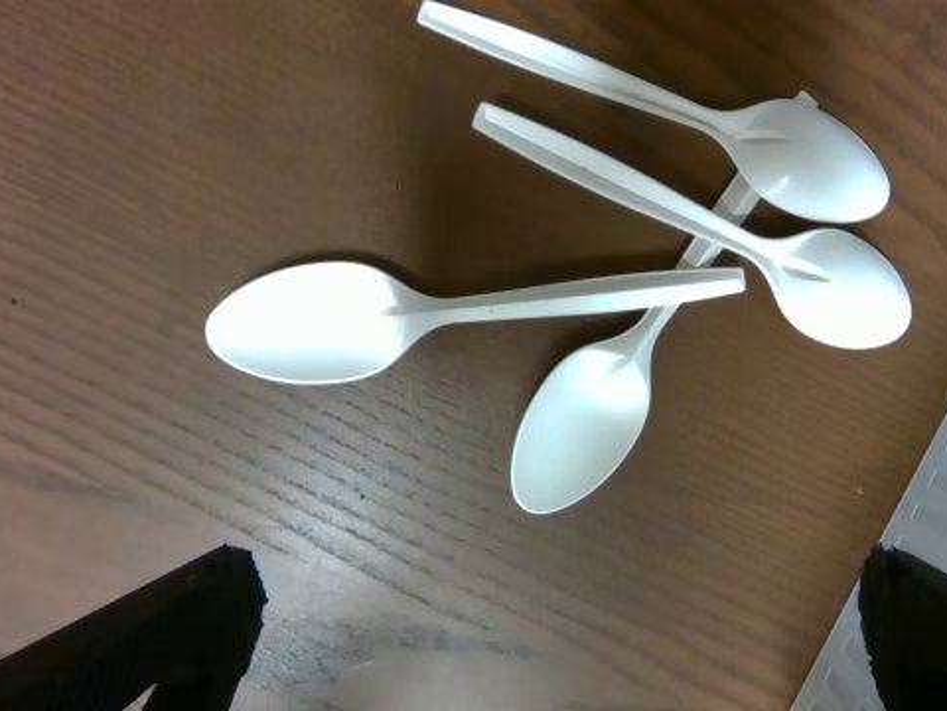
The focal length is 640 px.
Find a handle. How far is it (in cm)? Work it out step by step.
Pixel: (630, 293)
Edge pixels: (438, 311), (742, 281)
Span in the image = sqrt((742 - 438)^2 + (311 - 281)^2) = 305 px
Real span: about 9.9 cm
Depth = focal length * real span / span in the image = 640 * 9.9 / 305 = 20.8 cm
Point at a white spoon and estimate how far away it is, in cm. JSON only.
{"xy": [809, 166], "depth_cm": 21.2}
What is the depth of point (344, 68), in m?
0.20
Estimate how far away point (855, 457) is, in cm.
23.5
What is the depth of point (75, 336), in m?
0.20
